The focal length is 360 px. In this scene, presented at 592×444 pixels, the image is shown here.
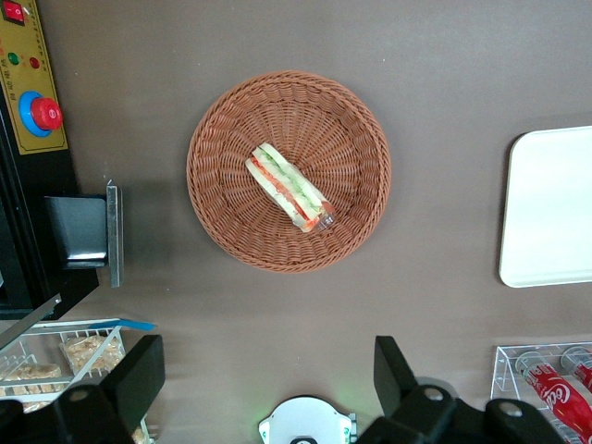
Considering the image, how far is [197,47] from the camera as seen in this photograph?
51.0 centimetres

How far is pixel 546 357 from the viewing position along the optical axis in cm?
67.7

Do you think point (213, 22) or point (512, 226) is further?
point (512, 226)

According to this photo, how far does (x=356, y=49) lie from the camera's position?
0.508 m

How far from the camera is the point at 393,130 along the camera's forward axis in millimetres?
545

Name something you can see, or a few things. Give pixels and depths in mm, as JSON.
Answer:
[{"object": "tray", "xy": [551, 208], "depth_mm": 578}, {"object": "sandwich", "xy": [289, 188], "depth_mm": 479}]

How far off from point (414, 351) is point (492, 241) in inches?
9.82

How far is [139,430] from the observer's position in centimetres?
72.1

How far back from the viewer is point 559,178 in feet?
1.844

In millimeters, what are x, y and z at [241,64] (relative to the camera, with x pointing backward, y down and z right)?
(-517, -235, -82)

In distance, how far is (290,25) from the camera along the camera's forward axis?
1.639ft

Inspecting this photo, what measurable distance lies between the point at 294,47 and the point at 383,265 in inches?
14.65

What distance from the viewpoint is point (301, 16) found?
0.496m

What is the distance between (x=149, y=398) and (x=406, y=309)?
579 mm

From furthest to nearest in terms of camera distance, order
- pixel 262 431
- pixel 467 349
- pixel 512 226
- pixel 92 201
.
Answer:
pixel 262 431 > pixel 467 349 > pixel 512 226 > pixel 92 201

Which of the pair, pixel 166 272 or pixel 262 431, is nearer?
pixel 166 272

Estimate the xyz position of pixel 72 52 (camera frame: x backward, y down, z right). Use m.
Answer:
(-0.513, -0.251, -0.325)

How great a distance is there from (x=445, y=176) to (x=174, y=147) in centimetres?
42.8
